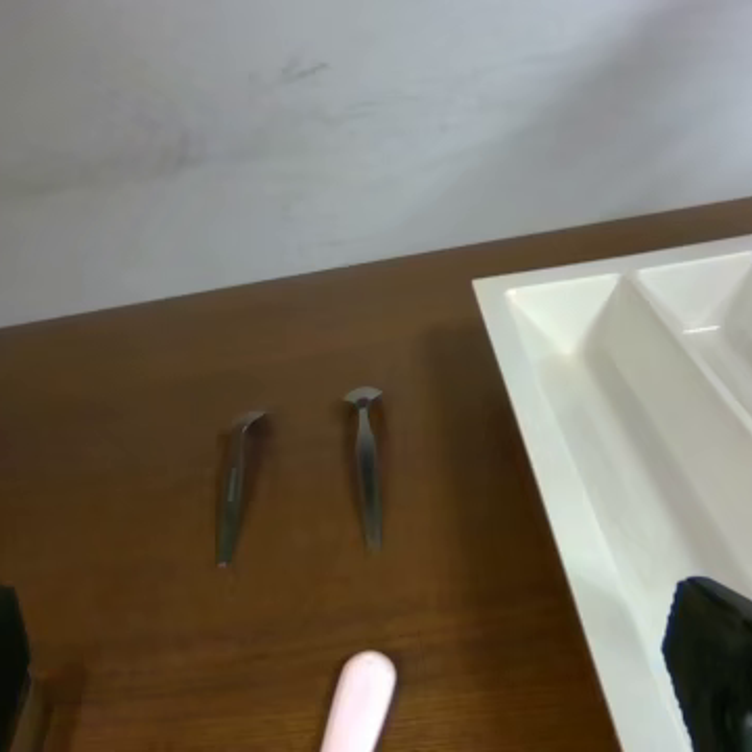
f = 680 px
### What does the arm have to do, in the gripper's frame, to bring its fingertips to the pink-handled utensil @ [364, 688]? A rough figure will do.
0 inches right, 6 inches down, 4 inches forward.

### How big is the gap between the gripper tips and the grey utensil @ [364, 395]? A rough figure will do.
Roughly 13 inches.

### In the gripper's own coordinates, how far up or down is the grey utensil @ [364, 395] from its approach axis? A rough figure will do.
5 inches down.

